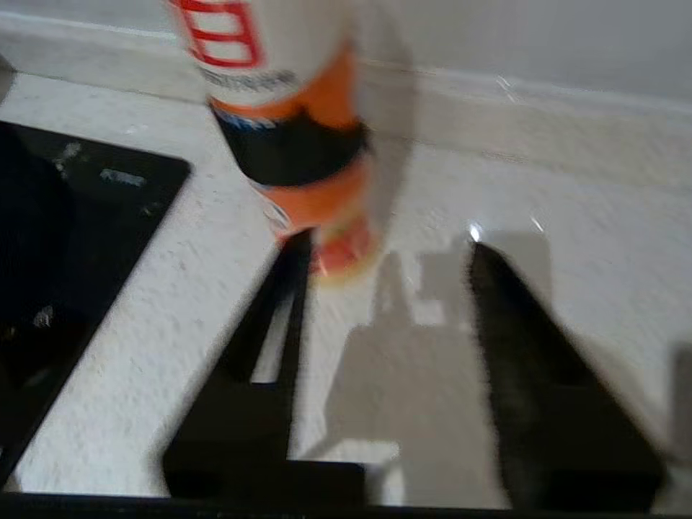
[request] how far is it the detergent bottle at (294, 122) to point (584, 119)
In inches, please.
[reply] 7.1 inches
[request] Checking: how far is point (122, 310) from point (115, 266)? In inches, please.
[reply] 1.2 inches
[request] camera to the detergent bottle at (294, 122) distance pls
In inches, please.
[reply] 5.8 inches
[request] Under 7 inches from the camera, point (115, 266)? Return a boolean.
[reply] false
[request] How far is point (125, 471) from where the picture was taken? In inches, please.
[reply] 7.9 inches
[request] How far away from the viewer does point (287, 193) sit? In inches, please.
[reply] 7.0 inches
